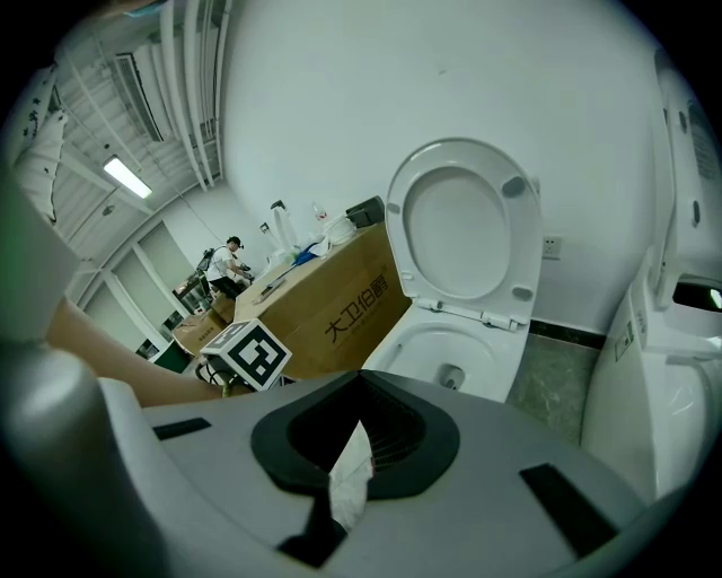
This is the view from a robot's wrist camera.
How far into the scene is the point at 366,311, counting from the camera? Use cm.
69.9
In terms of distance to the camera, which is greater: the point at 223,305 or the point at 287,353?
point at 223,305
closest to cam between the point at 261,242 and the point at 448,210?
point at 448,210
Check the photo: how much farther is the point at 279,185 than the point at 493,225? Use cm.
106.4
